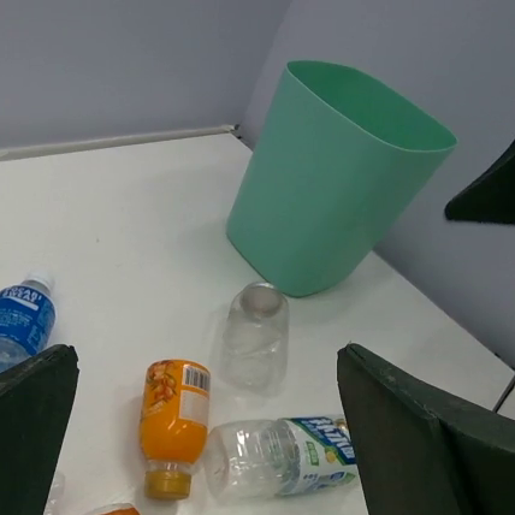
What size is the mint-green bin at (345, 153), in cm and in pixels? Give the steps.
Physical size ≈ 31.7 cm
Edge pixels: (251, 265), (385, 86)
Size in pixels = sqrt((385 - 251)^2 + (265 - 86)^2) = 224 px
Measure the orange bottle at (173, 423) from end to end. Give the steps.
Physical size ≈ 12.0 cm
Edge pixels: (170, 500), (177, 360)
Size in pixels = sqrt((177 - 170)^2 + (500 - 360)^2) = 140 px
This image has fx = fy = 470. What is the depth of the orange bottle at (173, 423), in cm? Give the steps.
Depth = focal length * physical size / size in pixels = 470 * 12.0 / 140 = 40.3 cm
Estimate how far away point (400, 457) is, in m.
0.10
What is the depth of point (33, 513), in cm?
11.5
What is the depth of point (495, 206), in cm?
34.5
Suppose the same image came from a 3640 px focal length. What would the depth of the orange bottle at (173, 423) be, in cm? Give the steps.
Depth = focal length * physical size / size in pixels = 3640 * 12.0 / 140 = 312.0 cm
